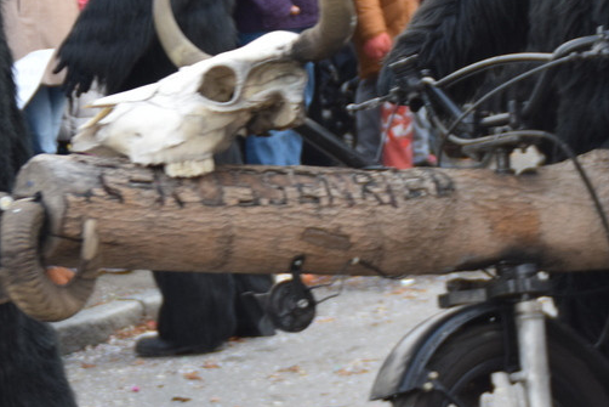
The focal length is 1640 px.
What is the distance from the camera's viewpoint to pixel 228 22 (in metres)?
6.95

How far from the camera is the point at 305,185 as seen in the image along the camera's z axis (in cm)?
341

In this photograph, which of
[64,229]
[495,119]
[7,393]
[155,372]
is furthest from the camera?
[155,372]

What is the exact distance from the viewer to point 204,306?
6.91 m

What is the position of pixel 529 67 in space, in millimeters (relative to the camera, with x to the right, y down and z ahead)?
(570, -345, 4190)

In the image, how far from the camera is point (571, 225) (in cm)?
364

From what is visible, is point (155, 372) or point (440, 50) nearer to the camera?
point (440, 50)

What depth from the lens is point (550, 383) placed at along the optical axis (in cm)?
368

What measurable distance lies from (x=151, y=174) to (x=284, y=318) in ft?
1.46

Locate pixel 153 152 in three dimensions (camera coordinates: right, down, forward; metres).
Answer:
(-0.30, -0.10, 3.25)

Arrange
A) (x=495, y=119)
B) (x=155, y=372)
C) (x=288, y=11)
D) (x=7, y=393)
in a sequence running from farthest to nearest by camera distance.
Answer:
(x=288, y=11)
(x=155, y=372)
(x=7, y=393)
(x=495, y=119)

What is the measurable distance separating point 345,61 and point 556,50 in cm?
606

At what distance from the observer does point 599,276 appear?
4048 millimetres

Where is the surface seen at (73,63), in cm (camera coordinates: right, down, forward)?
(-96, -58, 675)

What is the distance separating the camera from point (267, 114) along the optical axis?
3.42m

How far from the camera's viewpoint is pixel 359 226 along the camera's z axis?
3.42m

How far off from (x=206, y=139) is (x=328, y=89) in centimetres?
635

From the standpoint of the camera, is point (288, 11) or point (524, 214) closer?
point (524, 214)

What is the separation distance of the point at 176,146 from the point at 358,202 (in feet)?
1.39

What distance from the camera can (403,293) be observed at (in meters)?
7.98

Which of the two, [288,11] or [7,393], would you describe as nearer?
[7,393]

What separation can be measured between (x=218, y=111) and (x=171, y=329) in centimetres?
375

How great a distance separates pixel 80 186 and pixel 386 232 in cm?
68
